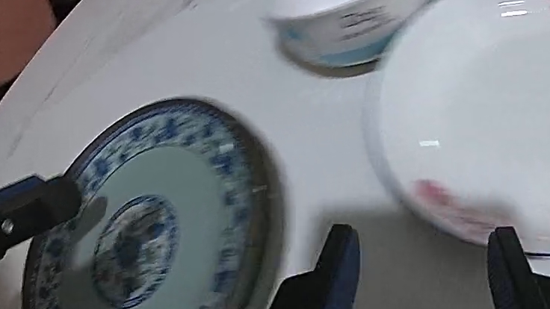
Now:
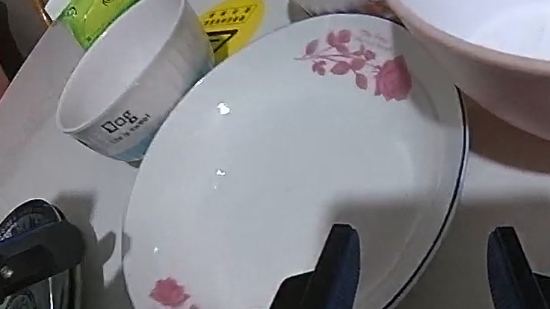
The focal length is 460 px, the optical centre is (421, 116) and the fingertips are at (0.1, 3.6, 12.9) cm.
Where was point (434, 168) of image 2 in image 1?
out of view
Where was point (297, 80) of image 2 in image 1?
[545, 16]
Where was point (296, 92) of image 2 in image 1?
[545, 26]
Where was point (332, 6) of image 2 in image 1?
out of view
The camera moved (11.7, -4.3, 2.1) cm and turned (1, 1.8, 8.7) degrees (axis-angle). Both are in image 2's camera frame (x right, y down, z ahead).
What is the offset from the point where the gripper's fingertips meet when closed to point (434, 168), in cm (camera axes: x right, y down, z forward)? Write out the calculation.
Same point in image 1: out of view, so can't triangulate
Estimated depth ~ 17.8 cm
Right of the camera = (x - centre x) * depth / focal length = (434 - 421) * 17.8 / 460 = 0.5 cm
Down from the camera = (y - centre y) * depth / focal length = (168 - 116) * 17.8 / 460 = 2.0 cm
From the fingertips = (right, down, depth) - fingertips = (0.5, 2.0, 17.8) - (0.1, 3.6, 12.9) = (0.4, -1.6, 4.9) cm
Would closing now pinch that exact spot? no
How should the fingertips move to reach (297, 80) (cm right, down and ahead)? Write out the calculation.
Same point in image 1: (545, 16)
Lens distortion: small
Without the rotation = (545, 16) rotated by (-1, -1.8, -8.7) degrees = (514, 9)
Parallax in x = 514 - 297 = 217 px
Pixels from centre = 514 - 421 = 93 px
Depth = (focal length * move right - pixels from centre * move ahead) / parallax = (460 * 11.7 - 93 * 2.1) / 217 = (5382 - 195.3) / 217 = 5186.7 / 217 = 23.9 cm
Right of the camera ~ -6.6 cm
Down from the camera ~ -1.9 cm
From the fingertips = (right, down, depth) - fingertips = (-6.6, -1.9, 23.9) - (0.1, 3.6, 12.9) = (-6.7, -5.5, 11.0) cm
Would closing now pinch that exact spot? no
